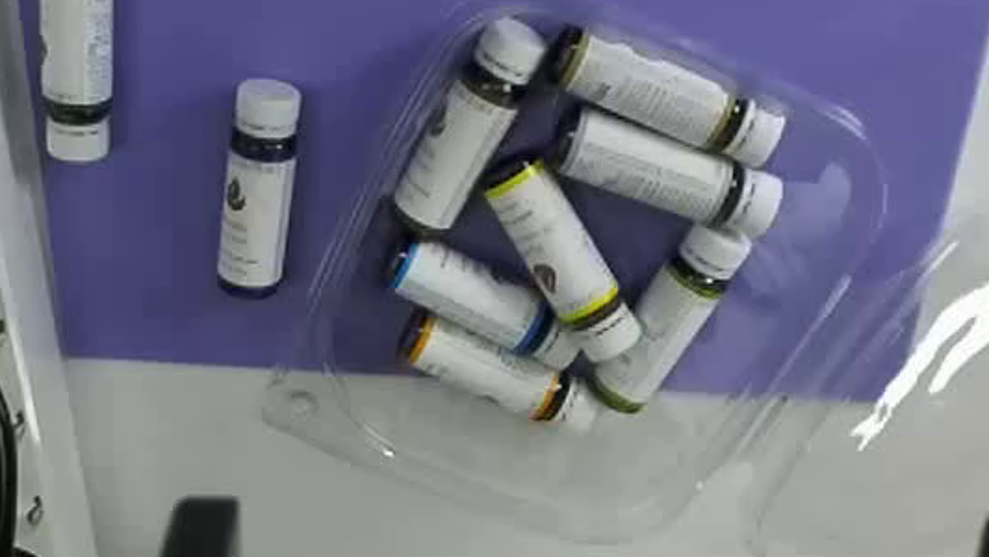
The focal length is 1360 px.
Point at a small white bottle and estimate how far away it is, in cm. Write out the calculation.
Pixel: (255, 203)
Opposite edges: (246, 297), (270, 81)
Span in the image = sqrt((270 - 246)^2 + (297 - 81)^2) = 217 px
True span ≈ 7.9 cm
Depth = focal length * true span / span in the image = 1360 * 7.9 / 217 = 49.5 cm
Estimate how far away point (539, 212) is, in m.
0.469
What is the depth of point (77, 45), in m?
0.458
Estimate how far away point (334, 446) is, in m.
0.566
